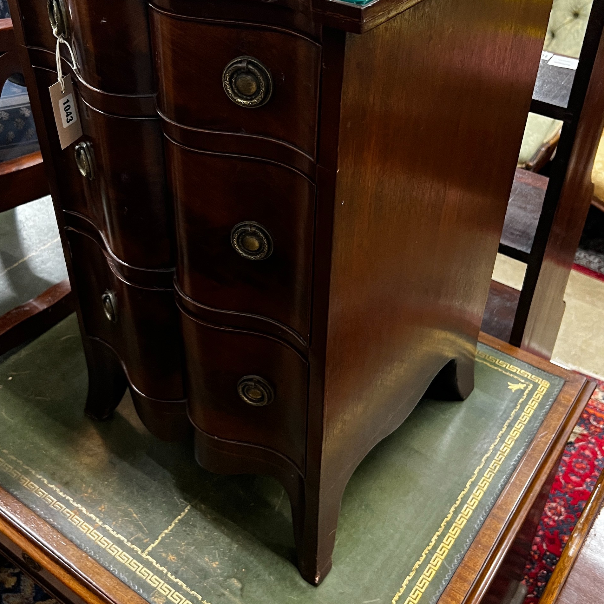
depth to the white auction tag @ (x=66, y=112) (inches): 46.6
